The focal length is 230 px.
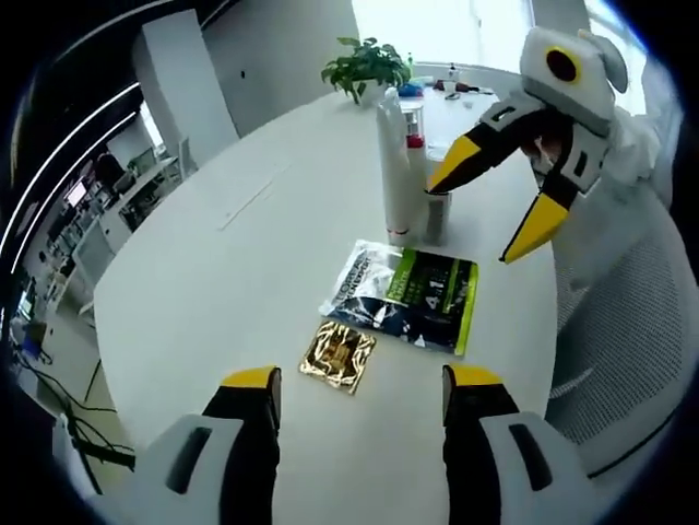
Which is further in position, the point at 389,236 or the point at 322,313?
the point at 389,236

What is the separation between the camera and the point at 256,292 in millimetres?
293

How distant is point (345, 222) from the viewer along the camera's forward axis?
0.35 m

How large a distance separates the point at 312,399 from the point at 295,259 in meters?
0.19

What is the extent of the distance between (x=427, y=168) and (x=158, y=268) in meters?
0.55

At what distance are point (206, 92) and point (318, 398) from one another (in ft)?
10.33

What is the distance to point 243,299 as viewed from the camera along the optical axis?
0.29 m

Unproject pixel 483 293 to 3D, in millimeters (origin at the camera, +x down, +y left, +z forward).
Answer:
(34, -146, 233)

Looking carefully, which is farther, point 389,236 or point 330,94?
point 330,94

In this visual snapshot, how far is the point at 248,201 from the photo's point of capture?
46.0 centimetres

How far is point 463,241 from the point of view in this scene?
286 mm

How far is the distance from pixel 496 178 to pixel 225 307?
1.686ft

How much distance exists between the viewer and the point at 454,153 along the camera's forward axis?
5.25 inches

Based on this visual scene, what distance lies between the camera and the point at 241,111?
2625 millimetres

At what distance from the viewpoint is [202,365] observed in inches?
9.08

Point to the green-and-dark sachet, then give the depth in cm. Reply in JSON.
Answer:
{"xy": [405, 298], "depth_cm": 24.6}

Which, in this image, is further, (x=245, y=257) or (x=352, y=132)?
(x=352, y=132)

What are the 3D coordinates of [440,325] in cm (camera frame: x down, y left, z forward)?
(6.3, -8.7, 21.8)
